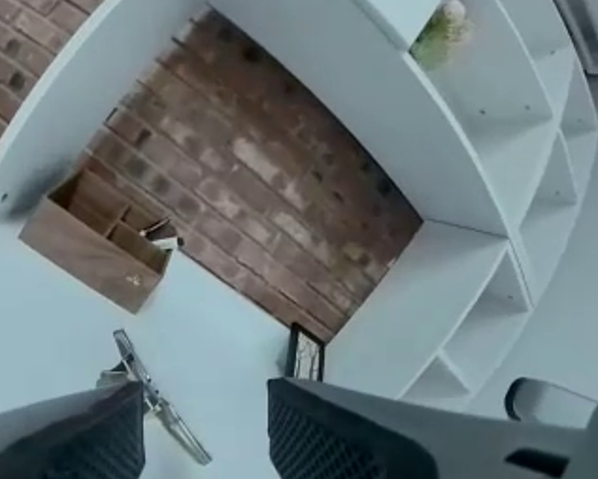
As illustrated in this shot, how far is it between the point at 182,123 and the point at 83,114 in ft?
0.777

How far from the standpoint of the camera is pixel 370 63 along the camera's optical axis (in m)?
0.406

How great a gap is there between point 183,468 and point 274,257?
1.688 ft

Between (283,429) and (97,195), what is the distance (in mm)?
439

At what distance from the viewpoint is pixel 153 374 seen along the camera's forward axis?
0.280 m

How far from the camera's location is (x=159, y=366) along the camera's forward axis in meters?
0.300

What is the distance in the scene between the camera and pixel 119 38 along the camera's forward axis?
0.864 feet

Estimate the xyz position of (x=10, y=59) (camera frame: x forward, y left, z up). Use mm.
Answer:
(338, 569, 403)

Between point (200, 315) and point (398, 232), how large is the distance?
0.579m

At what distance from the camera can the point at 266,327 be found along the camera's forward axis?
62.5 centimetres

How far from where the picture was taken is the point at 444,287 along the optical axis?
0.591 meters

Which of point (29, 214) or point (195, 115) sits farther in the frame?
point (195, 115)

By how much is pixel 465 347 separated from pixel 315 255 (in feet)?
1.547

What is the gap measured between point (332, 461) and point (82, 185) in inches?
18.53

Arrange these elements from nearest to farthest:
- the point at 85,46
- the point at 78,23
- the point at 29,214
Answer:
1. the point at 85,46
2. the point at 29,214
3. the point at 78,23

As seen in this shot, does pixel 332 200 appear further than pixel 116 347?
Yes

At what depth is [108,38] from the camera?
0.239m

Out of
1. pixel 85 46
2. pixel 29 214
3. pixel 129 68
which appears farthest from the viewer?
pixel 129 68

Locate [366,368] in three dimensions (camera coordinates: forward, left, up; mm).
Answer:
(589, -151, -266)

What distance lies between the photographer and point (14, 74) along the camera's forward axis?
1.149 ft

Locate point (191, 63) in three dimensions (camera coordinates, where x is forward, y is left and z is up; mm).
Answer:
(513, 203, 375)

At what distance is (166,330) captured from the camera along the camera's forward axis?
0.385 metres
